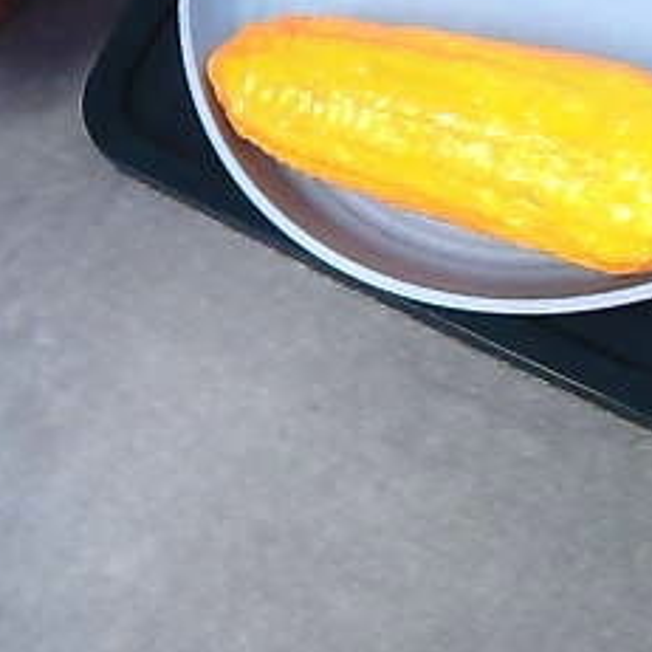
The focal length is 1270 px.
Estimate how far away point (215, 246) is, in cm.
37.0
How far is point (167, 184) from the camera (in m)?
0.37
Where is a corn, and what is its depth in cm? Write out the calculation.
Location: (580, 159)
Endpoints: (444, 218), (500, 43)
Size in the image = √((500 − 444)² + (218 − 43)²) = 184 px
Real size ≈ 4.3 cm
Distance = focal length × real size / size in the image = 1270 × 4.3 / 184 = 29.7 cm
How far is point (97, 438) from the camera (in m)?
0.37
